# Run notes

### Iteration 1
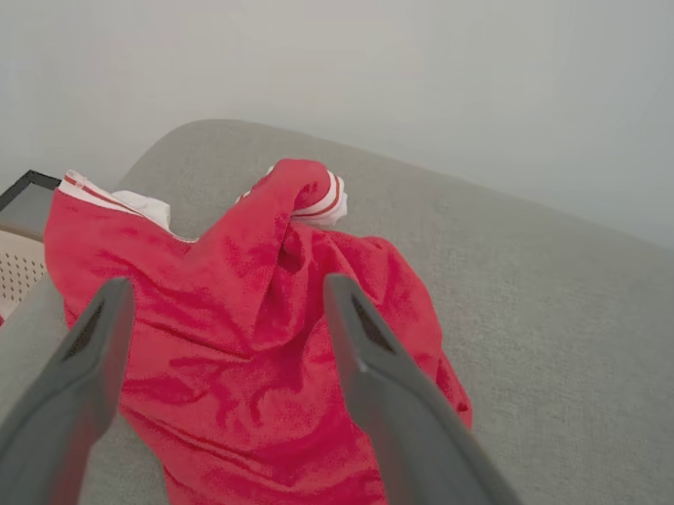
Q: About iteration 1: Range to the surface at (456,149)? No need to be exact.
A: Approximately 25 inches.
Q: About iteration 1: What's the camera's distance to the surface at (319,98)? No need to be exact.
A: Somewhere near 24 inches.

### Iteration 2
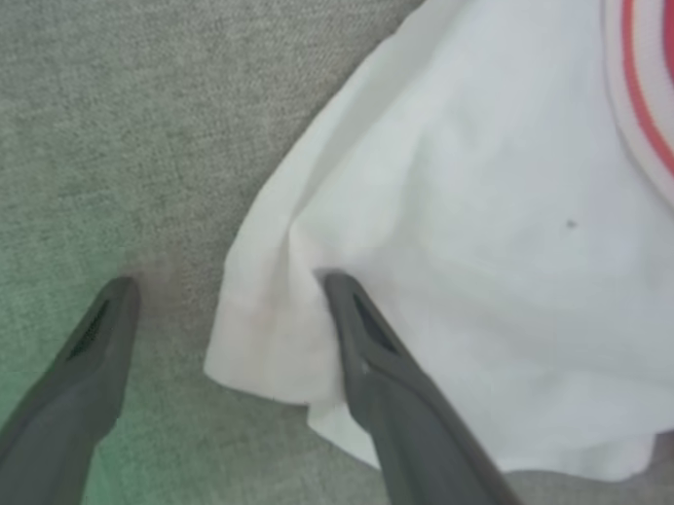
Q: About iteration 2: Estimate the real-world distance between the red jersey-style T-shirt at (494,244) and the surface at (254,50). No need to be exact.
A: approx 3 inches
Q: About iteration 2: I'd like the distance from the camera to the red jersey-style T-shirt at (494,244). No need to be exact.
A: 5 inches from the camera.
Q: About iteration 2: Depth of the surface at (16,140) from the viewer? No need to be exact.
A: It's 4 inches away.
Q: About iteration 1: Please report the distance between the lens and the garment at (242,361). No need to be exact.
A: I'd say 10 inches.
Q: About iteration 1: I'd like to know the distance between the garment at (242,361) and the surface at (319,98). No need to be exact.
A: The distance is about 17 inches.
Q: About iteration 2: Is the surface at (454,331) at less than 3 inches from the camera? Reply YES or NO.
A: NO.
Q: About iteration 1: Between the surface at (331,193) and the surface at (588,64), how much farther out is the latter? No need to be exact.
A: Something like 8 inches.
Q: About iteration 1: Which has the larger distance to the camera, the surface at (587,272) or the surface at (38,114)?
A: It would be the surface at (38,114).
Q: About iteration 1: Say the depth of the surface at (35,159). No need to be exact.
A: Somewhere near 32 inches.
